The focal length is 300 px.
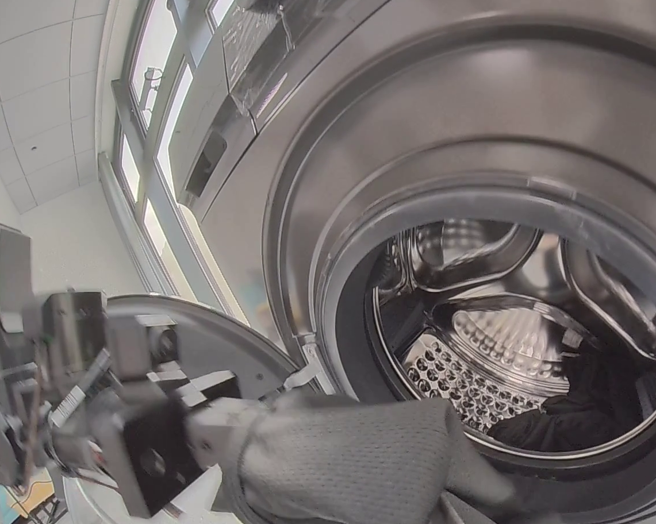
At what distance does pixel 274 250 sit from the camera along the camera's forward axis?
285mm

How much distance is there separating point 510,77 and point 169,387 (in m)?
0.221

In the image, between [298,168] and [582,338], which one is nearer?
[298,168]

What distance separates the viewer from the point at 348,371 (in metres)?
0.289

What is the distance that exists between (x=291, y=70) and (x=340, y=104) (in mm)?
43

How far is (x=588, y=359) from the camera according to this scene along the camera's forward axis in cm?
32.4

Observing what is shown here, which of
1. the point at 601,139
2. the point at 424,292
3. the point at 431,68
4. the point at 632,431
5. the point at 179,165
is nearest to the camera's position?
the point at 601,139

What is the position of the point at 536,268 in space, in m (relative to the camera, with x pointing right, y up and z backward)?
(0.292, 0.003, -0.360)

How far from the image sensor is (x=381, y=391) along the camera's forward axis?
314 millimetres

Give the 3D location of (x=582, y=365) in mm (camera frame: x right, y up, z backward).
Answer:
(388, -146, -332)

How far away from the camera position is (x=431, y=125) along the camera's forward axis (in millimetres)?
143

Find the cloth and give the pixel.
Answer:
(355, 462)

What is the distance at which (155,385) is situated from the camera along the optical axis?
0.145 m

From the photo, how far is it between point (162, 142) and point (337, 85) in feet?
8.525

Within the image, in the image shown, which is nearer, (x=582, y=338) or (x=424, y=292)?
(x=582, y=338)

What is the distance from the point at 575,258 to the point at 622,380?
198 millimetres

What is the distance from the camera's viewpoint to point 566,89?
0.298 feet

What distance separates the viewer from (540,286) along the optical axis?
1.191ft
